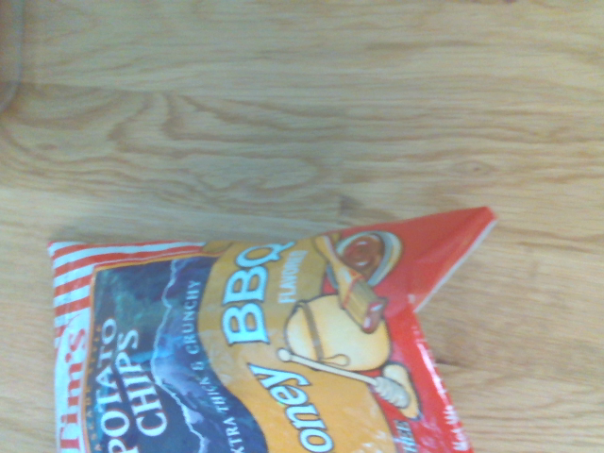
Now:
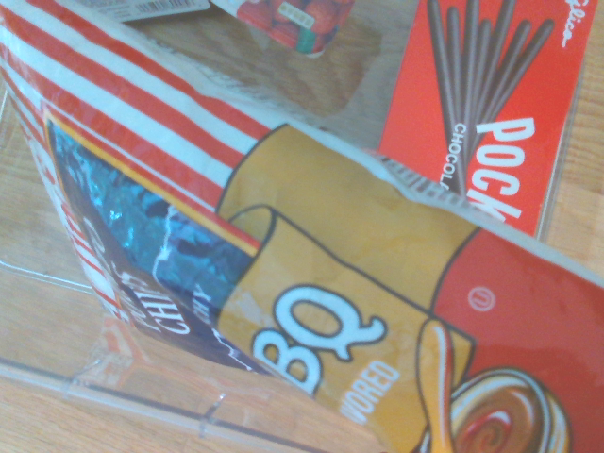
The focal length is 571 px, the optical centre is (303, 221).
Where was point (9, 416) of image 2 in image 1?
out of view
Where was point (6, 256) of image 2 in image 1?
out of view
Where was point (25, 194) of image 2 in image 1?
out of view
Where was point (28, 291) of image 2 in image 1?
out of view
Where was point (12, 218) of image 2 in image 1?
out of view
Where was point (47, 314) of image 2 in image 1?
out of view
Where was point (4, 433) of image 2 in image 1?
out of view
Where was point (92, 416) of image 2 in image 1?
out of view
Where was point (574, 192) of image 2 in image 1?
out of view
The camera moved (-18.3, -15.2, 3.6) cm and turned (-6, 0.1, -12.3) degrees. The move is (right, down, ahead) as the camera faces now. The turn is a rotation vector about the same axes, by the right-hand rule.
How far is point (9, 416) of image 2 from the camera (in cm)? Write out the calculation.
In image 1: out of view, so can't triangulate
Estimated depth ≈ 24.3 cm
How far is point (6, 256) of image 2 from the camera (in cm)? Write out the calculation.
In image 1: out of view, so can't triangulate
Estimated depth ≈ 24.7 cm
